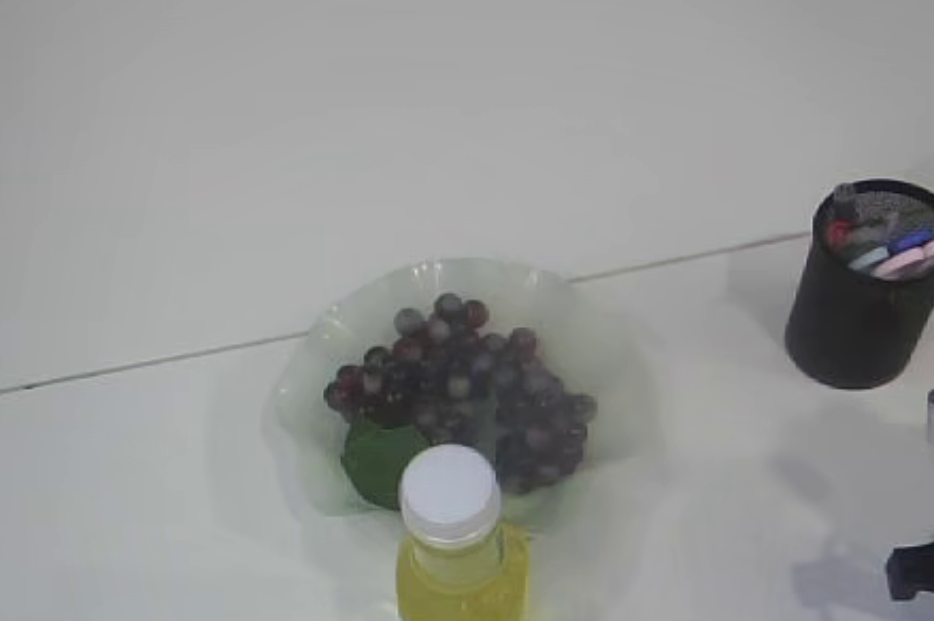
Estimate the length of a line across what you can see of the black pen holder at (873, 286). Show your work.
Physical size ≈ 8.1 cm
Edge pixels: (809, 254), (931, 314)
Apparent size = sqrt((931 - 809)^2 + (314 - 254)^2) = 136 px
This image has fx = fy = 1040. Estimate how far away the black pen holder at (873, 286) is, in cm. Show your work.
Distance = focal length * physical size / apparent size = 1040 * 8.1 / 136 = 61.9 cm
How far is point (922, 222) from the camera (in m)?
0.600
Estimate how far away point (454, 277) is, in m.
0.678
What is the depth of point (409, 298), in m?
0.673
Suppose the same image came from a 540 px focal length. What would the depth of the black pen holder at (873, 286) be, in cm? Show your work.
Distance = focal length * physical size / apparent size = 540 * 8.1 / 136 = 32.2 cm
